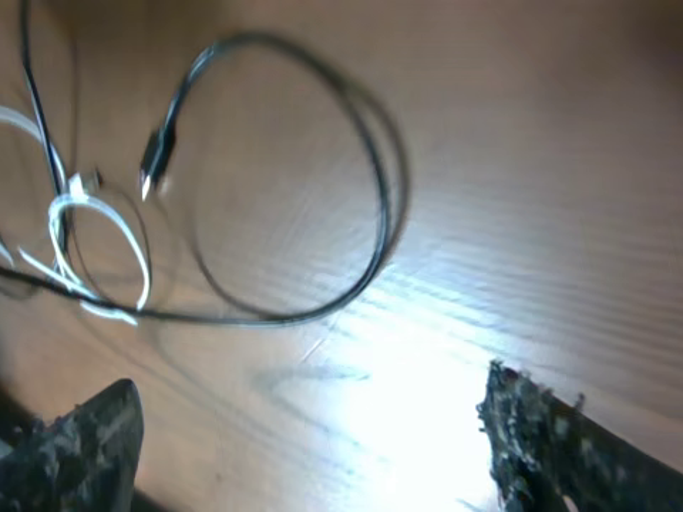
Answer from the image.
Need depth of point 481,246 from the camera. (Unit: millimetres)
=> Maybe 207 millimetres.
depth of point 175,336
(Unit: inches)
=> It's roughly 11.9 inches from the lens.
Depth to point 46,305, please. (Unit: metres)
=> Depth: 0.360 metres.
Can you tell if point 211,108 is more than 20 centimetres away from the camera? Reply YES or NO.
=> YES
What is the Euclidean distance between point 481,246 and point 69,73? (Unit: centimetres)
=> ~27.6 centimetres
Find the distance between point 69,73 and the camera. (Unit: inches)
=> 11.2 inches, roughly.
